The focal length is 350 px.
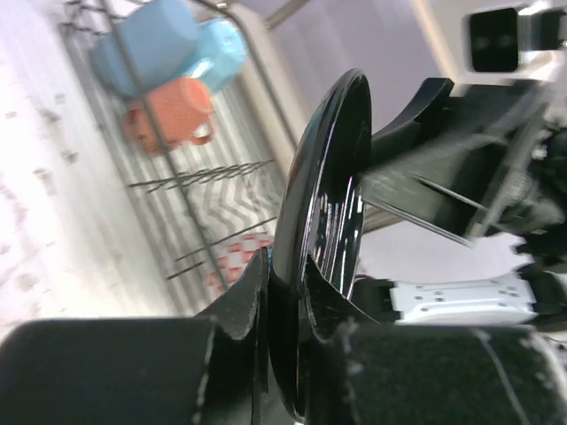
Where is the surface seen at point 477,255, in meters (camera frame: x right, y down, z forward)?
(0.404, 0.089, 0.740)

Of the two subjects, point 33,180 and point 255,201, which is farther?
point 255,201

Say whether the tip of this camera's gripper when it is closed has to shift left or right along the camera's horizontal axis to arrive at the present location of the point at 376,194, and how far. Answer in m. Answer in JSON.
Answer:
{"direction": "right", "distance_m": 0.048}

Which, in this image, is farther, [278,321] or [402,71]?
[402,71]

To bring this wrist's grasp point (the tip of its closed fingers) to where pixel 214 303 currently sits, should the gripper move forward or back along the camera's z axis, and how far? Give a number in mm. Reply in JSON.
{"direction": "back", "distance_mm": 60}

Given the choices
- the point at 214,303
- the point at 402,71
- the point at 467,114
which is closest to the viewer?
the point at 214,303

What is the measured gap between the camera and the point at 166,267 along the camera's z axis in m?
0.395

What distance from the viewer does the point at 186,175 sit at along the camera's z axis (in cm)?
46.9

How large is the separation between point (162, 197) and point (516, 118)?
37.0 centimetres

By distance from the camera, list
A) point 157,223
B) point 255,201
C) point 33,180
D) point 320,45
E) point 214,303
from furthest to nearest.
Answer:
1. point 320,45
2. point 255,201
3. point 157,223
4. point 33,180
5. point 214,303

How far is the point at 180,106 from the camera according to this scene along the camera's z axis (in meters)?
0.358

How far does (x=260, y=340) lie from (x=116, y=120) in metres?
0.404

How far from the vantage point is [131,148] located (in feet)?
1.361

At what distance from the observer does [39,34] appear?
36.6 cm

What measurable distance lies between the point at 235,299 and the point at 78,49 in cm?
44.3

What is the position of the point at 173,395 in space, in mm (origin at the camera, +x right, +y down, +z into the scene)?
(-11, 17, 33)

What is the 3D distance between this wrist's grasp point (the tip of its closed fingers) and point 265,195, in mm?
476

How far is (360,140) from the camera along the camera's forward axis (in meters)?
0.191

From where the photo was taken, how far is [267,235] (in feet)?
1.268

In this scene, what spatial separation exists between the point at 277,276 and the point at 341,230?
105mm

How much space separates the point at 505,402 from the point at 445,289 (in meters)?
0.534

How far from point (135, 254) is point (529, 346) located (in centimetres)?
38.6

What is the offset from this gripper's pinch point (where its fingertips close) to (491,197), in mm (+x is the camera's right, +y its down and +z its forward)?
(120, -28, 52)

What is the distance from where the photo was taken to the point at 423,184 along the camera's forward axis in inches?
7.57

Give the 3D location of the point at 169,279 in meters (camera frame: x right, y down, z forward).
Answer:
(-0.135, 0.074, 0.393)

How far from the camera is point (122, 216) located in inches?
14.68

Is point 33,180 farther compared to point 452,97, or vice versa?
point 33,180
